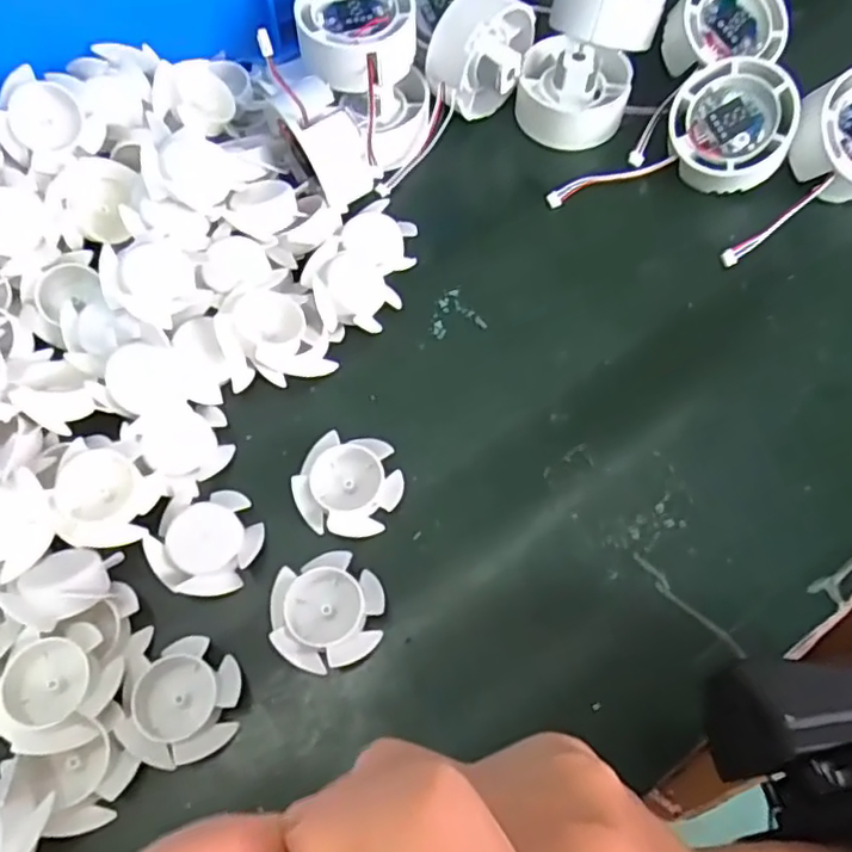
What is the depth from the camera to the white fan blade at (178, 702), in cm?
24.8
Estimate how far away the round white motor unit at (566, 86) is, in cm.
35.3
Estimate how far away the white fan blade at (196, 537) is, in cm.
27.2
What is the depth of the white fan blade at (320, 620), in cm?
26.0
